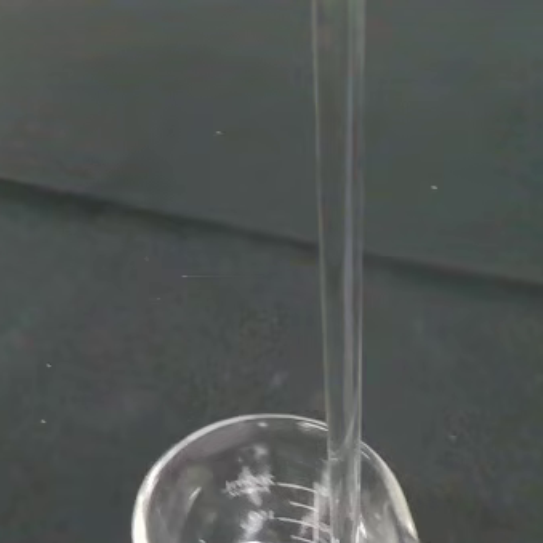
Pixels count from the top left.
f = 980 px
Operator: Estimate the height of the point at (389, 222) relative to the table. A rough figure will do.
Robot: 0.00 metres
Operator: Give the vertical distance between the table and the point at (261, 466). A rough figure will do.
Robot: 0.08 metres
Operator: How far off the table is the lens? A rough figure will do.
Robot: 0.29 metres
